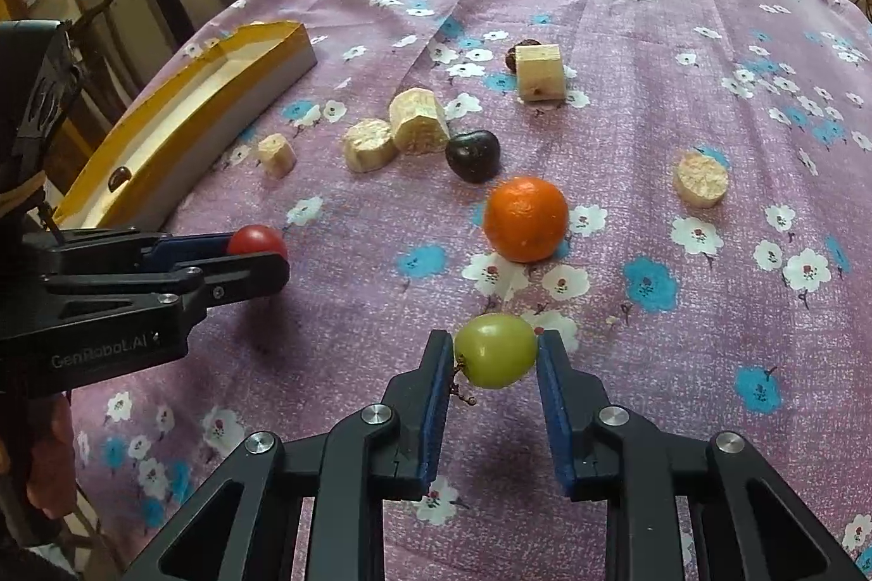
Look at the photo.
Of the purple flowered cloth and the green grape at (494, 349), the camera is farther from the purple flowered cloth.
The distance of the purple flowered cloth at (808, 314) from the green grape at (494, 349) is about six inches.
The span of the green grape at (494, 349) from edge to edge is one inch.
